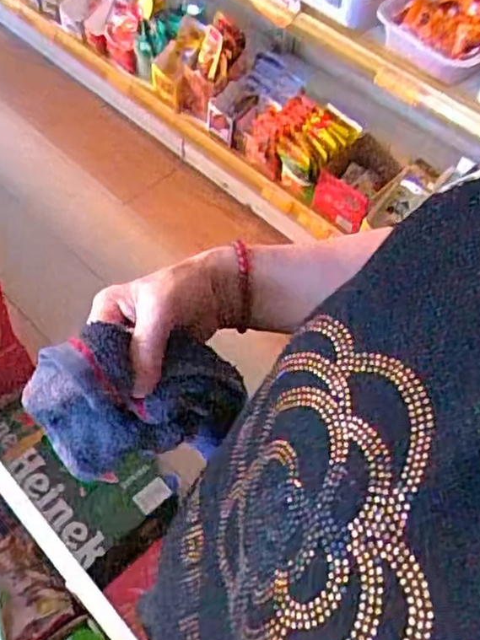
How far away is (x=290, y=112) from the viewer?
1637mm

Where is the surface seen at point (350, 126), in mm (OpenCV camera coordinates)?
(269, -474, 1632)

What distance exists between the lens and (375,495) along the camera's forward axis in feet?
0.704

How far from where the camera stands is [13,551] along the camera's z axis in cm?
61.4

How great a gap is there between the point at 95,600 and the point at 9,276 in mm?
1415

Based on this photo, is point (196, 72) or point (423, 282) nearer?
point (423, 282)

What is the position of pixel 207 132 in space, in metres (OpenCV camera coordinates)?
(-0.089, -0.499, 1.761)

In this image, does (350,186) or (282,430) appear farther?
(350,186)

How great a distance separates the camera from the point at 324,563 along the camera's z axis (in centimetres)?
21.4

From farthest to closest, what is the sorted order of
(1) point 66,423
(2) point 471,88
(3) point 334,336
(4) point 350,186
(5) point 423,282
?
1. (4) point 350,186
2. (2) point 471,88
3. (1) point 66,423
4. (5) point 423,282
5. (3) point 334,336

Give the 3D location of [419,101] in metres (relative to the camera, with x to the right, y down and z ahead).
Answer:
(0.372, -0.454, 1.394)

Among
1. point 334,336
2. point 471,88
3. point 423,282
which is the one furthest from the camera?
point 471,88

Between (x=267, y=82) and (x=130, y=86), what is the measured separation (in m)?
0.474

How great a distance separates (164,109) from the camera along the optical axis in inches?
72.86

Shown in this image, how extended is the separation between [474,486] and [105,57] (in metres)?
1.943

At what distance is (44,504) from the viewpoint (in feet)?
2.937

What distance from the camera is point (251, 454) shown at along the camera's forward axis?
28.4 centimetres

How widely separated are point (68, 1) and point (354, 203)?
1.123 m

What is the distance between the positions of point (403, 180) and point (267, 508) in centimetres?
141.5

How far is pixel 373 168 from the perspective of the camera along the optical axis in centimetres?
160.0

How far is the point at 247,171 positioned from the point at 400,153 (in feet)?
1.301

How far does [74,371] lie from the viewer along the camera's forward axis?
35.4cm
